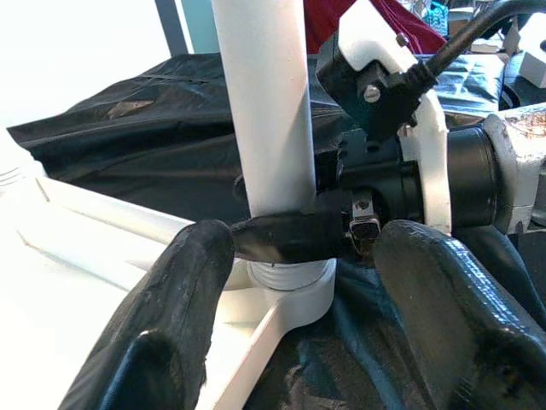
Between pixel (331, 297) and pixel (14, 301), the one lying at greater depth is pixel (14, 301).
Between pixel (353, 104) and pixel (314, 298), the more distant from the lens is pixel (314, 298).
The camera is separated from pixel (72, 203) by 30.2 cm.
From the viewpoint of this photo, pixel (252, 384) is 17.7 cm away.
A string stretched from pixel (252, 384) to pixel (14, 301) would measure 18.8 cm.
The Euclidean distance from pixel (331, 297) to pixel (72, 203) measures 23.6 cm.
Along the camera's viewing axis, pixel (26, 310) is 23.9 cm out.
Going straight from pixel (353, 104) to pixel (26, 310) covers 25.3 cm.
